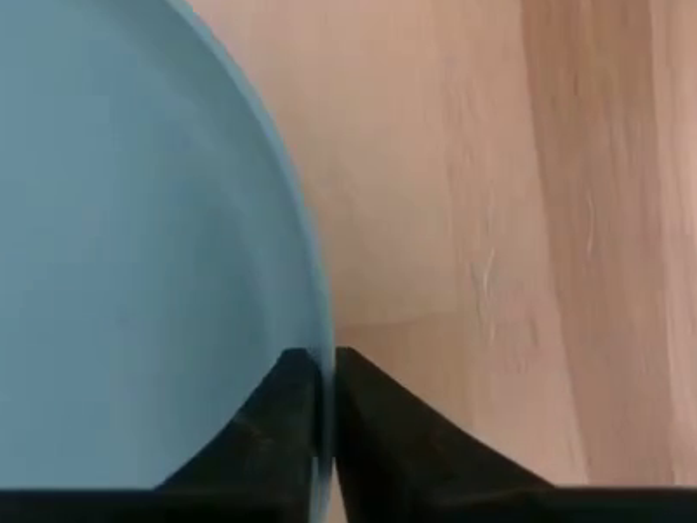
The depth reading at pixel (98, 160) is 0.114 metres.
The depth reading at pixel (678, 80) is 0.135 metres.
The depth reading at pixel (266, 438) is 0.068 metres.
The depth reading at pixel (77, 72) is 0.111 metres.
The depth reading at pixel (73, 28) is 0.110 metres.
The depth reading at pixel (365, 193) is 0.121 metres.
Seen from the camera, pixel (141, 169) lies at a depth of 0.115 metres.
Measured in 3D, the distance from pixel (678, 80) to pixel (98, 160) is 0.129 metres.
